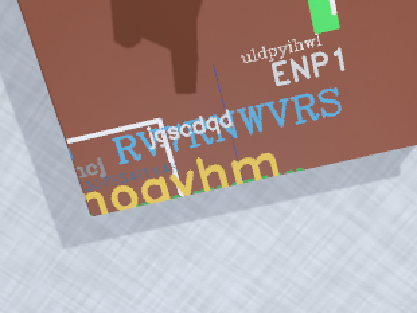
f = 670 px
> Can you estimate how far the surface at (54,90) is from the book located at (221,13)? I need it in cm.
Around 6.4 cm.
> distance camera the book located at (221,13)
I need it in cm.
The depth is 22.2 cm.
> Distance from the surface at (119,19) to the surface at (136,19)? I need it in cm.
Best guess: 0.6 cm.
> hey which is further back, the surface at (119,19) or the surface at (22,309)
It's the surface at (22,309).
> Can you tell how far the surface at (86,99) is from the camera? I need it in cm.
Looks like 23.5 cm.
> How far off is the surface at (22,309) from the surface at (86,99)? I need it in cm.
Estimated: 10.1 cm.
